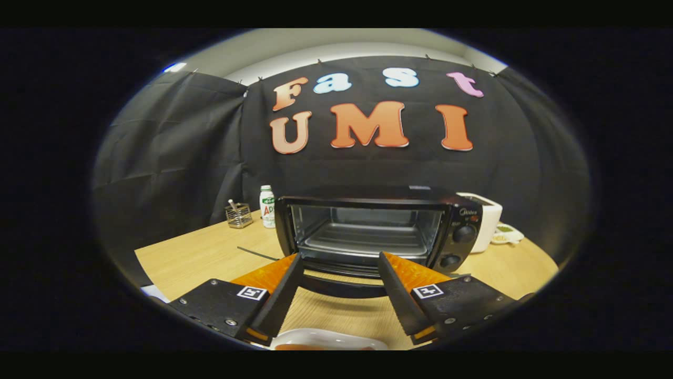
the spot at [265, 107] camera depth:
1026 millimetres
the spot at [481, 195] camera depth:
692 millimetres
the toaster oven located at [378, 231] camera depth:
399 millimetres
